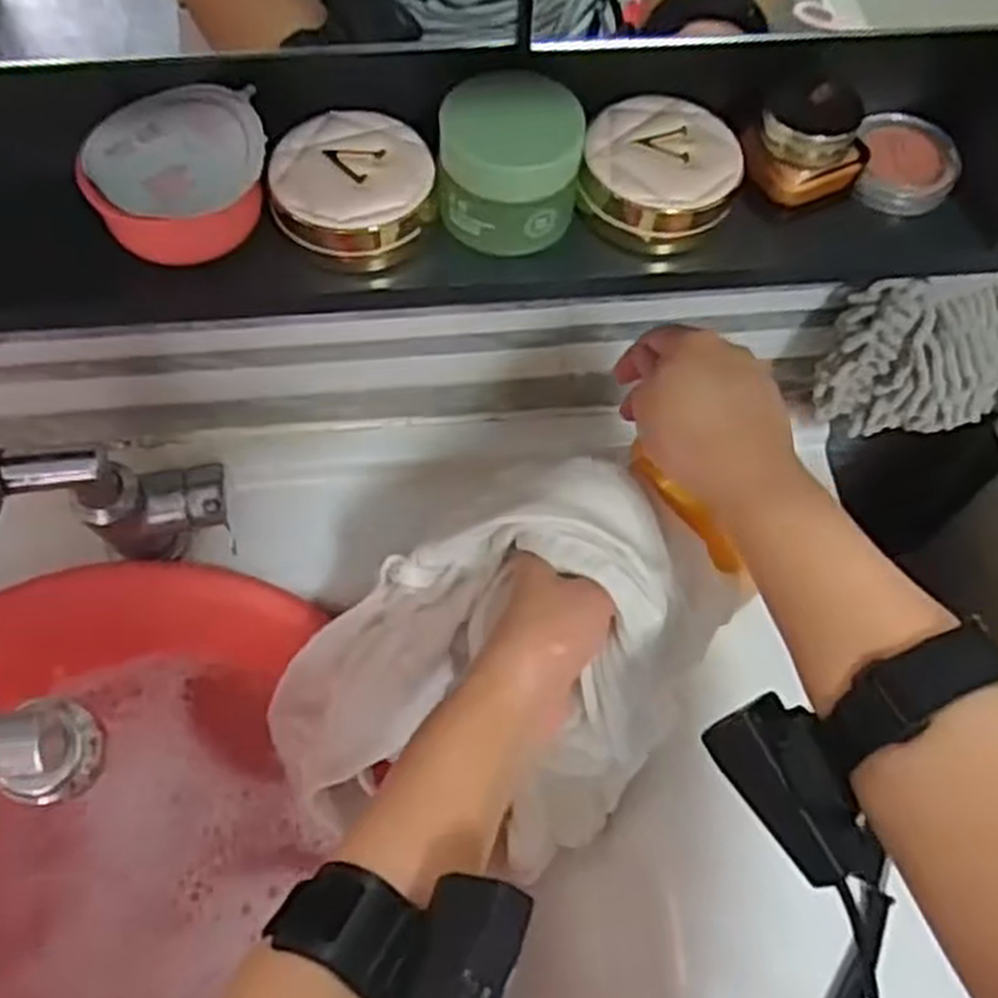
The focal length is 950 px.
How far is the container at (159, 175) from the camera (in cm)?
42.1
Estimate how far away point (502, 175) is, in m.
0.399
